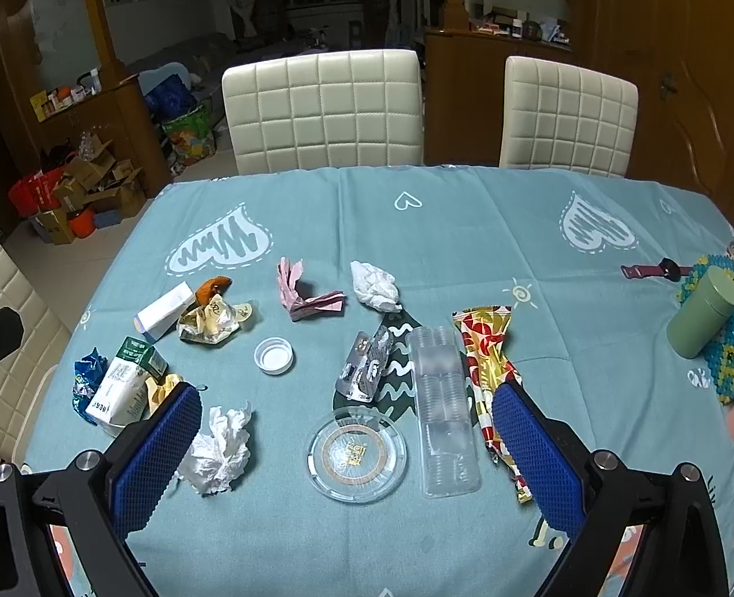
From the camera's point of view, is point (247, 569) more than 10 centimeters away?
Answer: Yes.
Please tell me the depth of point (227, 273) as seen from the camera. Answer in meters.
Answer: 0.448 meters.
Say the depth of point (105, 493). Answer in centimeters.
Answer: 5.4 centimeters.
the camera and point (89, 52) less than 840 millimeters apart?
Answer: No.
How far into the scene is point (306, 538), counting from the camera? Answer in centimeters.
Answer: 24.2 centimeters.
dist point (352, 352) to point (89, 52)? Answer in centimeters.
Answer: 301.9 centimeters.
